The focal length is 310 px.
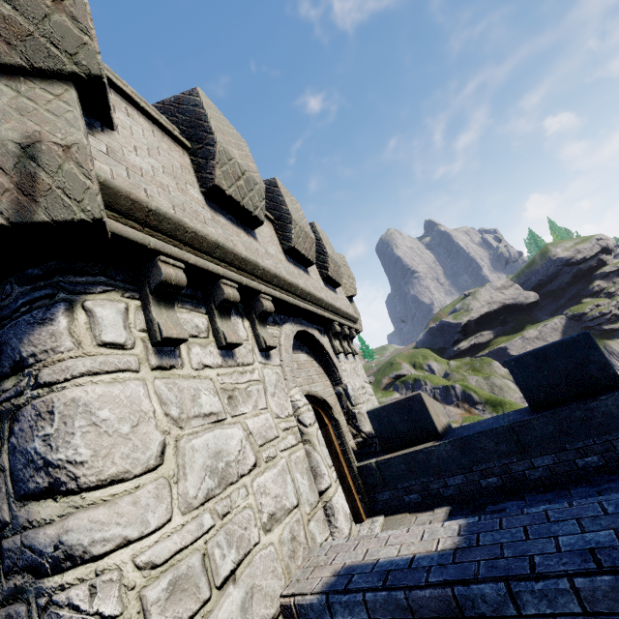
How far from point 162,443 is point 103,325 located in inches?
44.1

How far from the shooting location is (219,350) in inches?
154

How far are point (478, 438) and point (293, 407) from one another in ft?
11.5

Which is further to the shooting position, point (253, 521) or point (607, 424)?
point (607, 424)

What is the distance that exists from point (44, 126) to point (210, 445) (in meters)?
3.04

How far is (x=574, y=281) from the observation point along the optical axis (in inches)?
2734

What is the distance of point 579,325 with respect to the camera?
215 ft

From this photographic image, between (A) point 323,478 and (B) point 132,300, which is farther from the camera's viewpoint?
(A) point 323,478

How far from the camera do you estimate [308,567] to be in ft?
10.9

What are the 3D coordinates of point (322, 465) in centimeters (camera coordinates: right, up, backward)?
(19, -232, -460)

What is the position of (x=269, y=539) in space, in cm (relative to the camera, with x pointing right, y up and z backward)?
(-42, -239, -322)

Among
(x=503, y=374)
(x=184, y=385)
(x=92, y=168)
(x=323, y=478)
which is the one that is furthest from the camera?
(x=503, y=374)

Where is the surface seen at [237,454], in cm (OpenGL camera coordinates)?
(-78, -157, -337)

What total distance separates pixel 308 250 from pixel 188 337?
4704 mm

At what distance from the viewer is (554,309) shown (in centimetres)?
7306

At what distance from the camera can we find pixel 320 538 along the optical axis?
404 cm

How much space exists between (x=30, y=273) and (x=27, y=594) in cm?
229

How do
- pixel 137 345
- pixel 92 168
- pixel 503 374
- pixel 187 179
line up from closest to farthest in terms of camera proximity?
pixel 92 168
pixel 137 345
pixel 187 179
pixel 503 374

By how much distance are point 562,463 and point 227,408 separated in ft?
17.8

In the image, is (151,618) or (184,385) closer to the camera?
(151,618)

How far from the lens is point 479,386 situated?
5609cm

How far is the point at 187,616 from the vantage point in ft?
7.16

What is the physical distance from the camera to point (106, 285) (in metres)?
2.84
